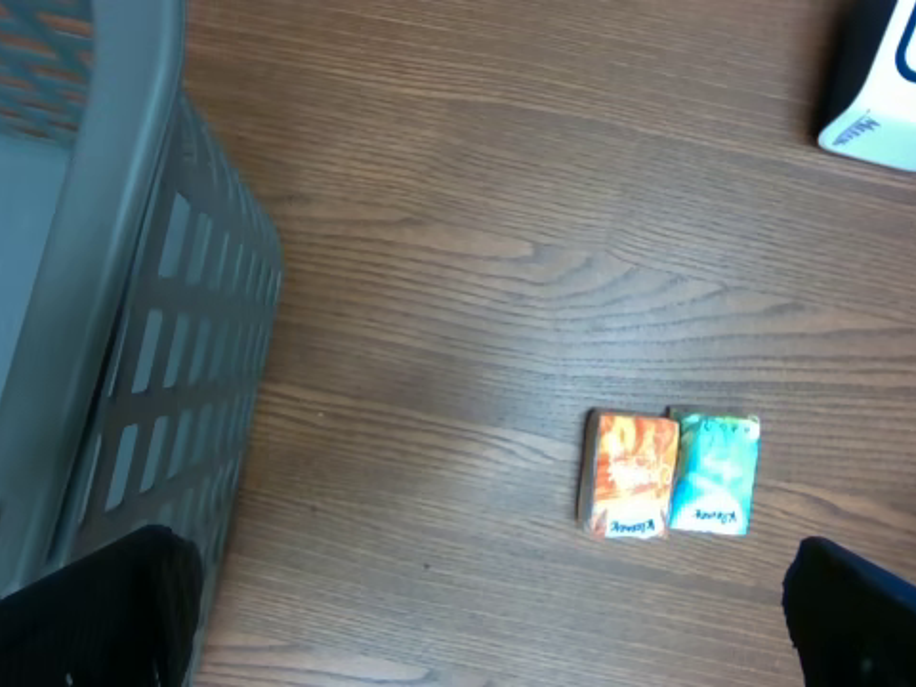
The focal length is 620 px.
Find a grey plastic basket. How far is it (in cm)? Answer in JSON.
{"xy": [77, 241], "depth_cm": 11.5}
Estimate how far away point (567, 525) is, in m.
0.405
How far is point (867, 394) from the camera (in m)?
0.415
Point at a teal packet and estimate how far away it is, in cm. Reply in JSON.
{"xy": [718, 447], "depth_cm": 37.6}
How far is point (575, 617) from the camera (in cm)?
40.4
